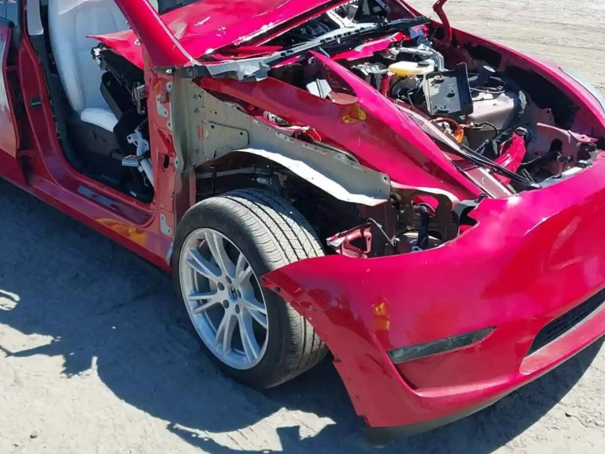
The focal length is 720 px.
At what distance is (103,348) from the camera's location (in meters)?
3.21

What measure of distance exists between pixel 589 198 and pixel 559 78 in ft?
3.85

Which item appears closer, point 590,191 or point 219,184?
point 590,191

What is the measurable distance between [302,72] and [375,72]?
360 millimetres

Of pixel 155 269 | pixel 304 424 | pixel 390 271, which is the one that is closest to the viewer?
pixel 390 271

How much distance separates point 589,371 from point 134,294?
211 centimetres

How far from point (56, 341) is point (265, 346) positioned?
3.64 feet

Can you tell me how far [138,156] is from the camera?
11.0ft

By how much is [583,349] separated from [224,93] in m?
1.74

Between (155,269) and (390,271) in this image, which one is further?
(155,269)

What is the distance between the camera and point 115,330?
131 inches

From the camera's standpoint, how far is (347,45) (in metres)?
3.39

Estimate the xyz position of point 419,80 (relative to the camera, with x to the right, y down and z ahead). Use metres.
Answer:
(0.53, -0.67, 3.30)

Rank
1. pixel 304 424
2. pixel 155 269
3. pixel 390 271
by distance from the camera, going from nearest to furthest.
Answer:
pixel 390 271 → pixel 304 424 → pixel 155 269

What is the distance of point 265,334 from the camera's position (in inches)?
115

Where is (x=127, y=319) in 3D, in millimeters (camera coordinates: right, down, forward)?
(-826, 437, 3406)

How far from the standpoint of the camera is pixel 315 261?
2.47m

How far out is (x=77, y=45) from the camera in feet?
12.5

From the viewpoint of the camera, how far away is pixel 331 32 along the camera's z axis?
11.1 feet

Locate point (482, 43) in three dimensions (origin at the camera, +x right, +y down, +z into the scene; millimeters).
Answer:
(974, -995, 3916)

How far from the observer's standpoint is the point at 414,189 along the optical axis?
2.58 m

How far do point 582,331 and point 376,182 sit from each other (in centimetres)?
90
